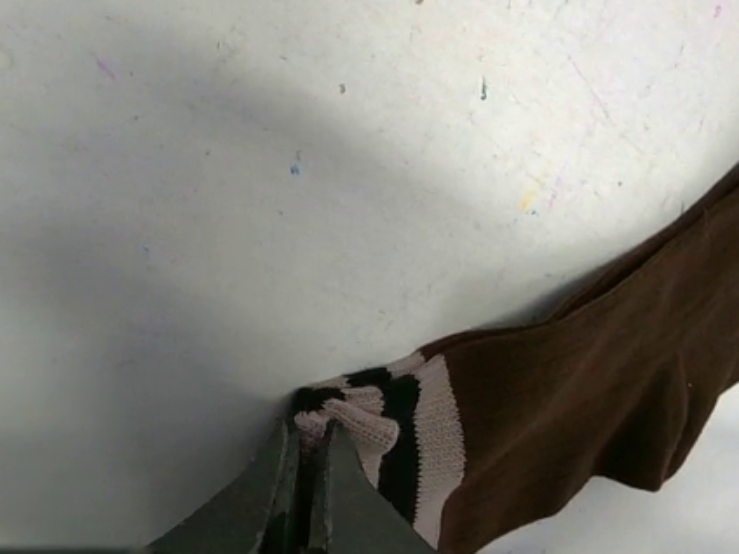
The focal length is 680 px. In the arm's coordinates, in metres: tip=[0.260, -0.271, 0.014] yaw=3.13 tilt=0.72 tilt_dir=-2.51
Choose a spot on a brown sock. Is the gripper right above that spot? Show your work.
Brown sock: pixel (481, 429)
Spot straight below the gripper: (298, 421)
Offset right in the picture ≈ 0.046 m
Offset up in the picture ≈ -0.012 m
Picture right, in the arm's axes = (cos(yaw), sin(yaw)) = (cos(3.13), sin(3.13)) = (-1.000, 0.012)
Picture up, in the arm's axes = (-sin(yaw), cos(yaw)) = (-0.012, -1.000)
Move = offset right × picture right + offset up × picture up = 0.046 × (-1.000, 0.012) + (-0.012) × (-0.012, -1.000) = (-0.046, 0.013) m
Goal = tip + move = (0.260, -0.271) + (-0.046, 0.013) = (0.214, -0.258) m
Distance to move = √((-0.046)² + 0.013²) = 0.048 m
Lined up (within 0.02 m)? 0.048 ≥ 0.02, so no
